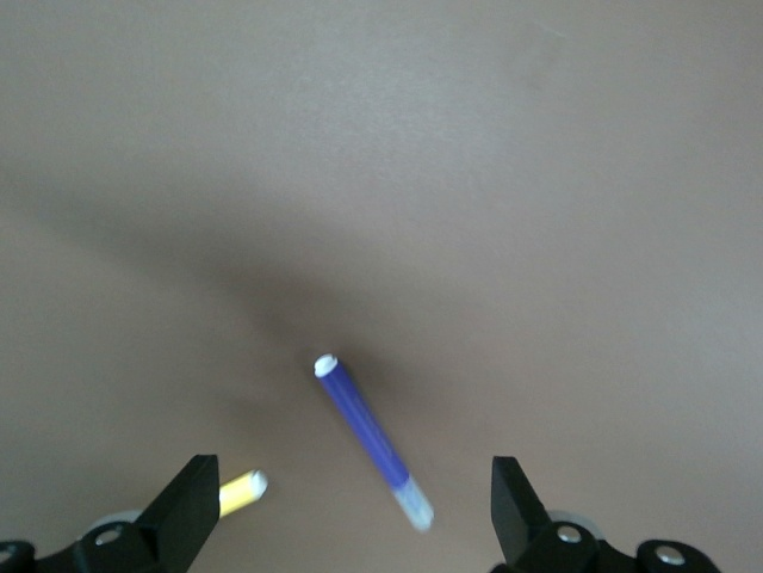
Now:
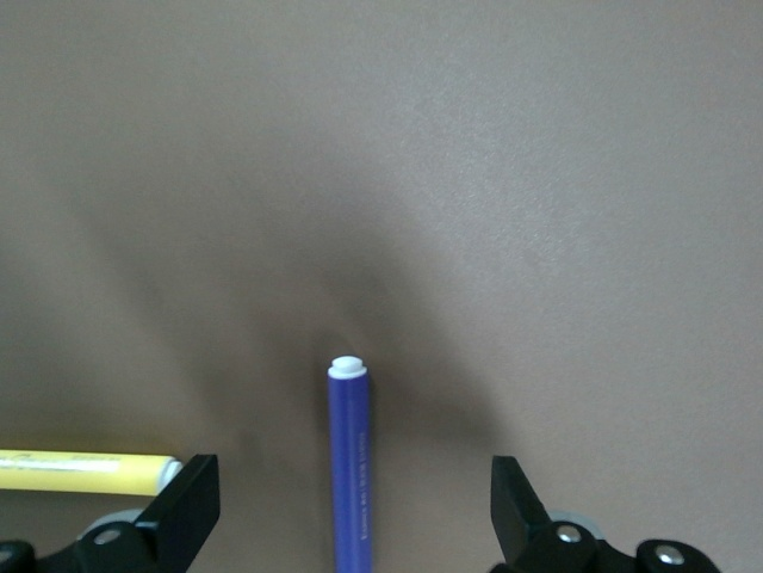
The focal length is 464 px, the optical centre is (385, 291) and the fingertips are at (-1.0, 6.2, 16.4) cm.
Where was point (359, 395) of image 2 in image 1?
[343, 379]
